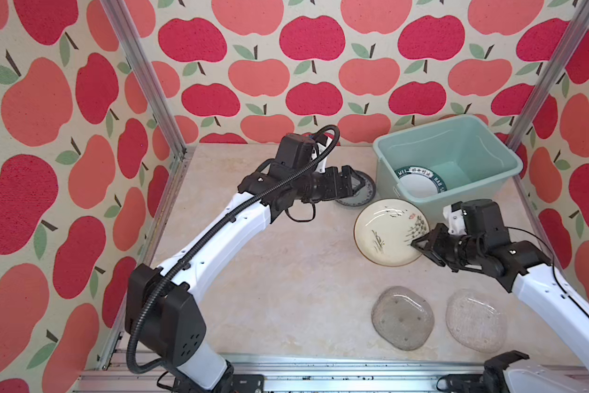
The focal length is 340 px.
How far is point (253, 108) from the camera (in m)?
1.153
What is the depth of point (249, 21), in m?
0.932
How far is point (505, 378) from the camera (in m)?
0.645
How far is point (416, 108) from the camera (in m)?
1.154
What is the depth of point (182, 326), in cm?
43.0
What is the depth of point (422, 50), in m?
1.001
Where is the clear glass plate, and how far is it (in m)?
(476, 319), 0.857 m
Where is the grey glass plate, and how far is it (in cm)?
(402, 318), 86.7 cm
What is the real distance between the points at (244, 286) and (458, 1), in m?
0.943
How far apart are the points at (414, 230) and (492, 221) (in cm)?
23.1
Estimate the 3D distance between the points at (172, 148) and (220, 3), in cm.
55.7
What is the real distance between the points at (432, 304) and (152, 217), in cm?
87.9
